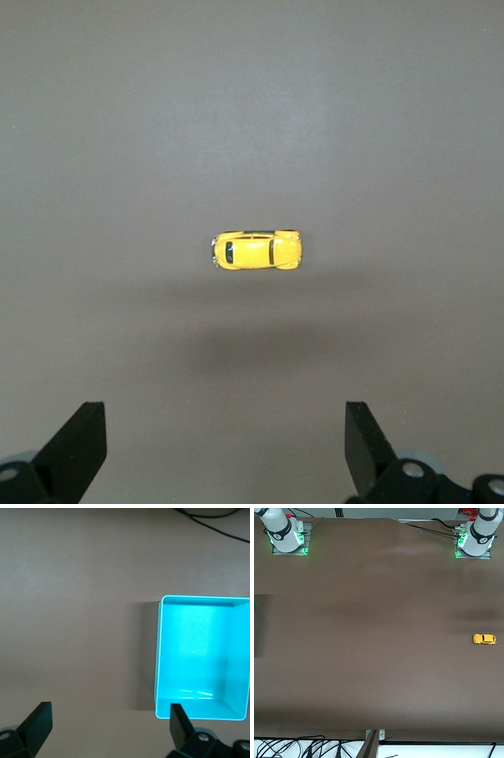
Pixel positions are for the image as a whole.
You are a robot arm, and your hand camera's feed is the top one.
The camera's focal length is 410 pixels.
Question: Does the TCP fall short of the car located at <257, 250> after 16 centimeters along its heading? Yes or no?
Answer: Yes.

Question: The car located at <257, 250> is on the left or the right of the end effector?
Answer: Right.

